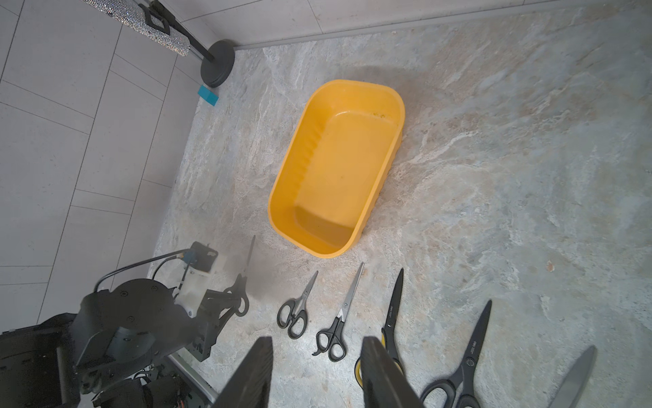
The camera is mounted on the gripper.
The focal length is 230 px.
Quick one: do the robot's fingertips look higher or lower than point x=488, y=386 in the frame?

higher

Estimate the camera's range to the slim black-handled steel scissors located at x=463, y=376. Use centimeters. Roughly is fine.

29cm

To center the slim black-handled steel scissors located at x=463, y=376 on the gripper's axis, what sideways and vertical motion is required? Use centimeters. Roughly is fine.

right by 19cm and down by 21cm

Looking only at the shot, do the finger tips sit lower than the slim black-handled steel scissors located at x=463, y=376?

no

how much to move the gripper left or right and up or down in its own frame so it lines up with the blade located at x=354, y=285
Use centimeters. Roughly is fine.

right by 6cm and down by 17cm

